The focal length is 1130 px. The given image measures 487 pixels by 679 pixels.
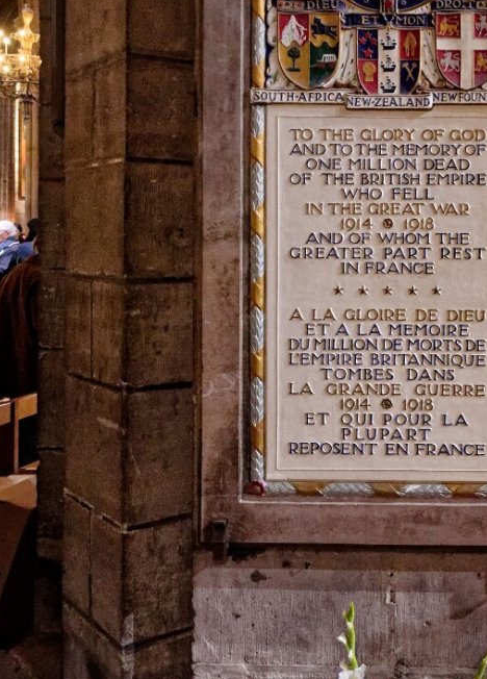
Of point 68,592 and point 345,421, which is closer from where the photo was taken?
point 345,421

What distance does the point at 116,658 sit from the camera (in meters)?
3.03

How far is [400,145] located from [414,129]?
2.1 inches

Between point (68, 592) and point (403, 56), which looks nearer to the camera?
point (403, 56)

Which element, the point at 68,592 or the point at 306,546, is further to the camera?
the point at 68,592

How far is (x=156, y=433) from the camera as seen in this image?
9.90 feet

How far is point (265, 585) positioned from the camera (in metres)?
2.86

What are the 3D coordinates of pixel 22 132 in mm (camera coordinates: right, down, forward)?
(-4982, -4644, 26283)

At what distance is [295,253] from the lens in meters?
2.85

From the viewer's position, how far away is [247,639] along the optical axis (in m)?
2.86

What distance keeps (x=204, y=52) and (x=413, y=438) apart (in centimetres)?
109

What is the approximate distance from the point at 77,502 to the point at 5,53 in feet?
52.3

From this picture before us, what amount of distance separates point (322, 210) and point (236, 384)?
48 cm

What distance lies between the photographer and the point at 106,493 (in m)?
3.06

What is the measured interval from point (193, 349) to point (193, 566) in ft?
1.88

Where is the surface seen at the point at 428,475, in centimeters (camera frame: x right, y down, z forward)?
(47, 34, 282)

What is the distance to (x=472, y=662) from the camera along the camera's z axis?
280cm

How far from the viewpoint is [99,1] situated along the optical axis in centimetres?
313

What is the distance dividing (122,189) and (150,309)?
32cm

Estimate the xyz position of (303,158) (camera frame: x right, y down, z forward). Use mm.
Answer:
(150, -447, 2845)

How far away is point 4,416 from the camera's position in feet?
20.4
